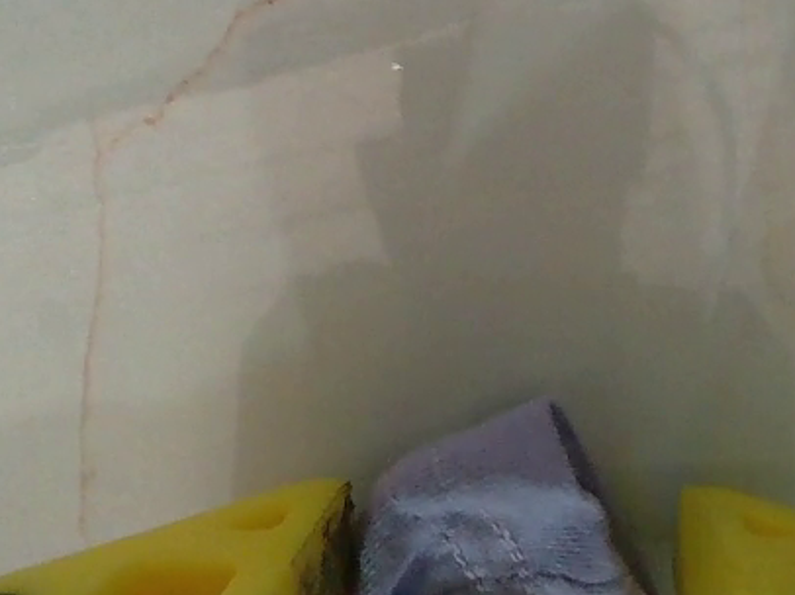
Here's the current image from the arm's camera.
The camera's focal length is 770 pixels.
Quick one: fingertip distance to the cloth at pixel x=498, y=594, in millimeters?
About 13 millimeters

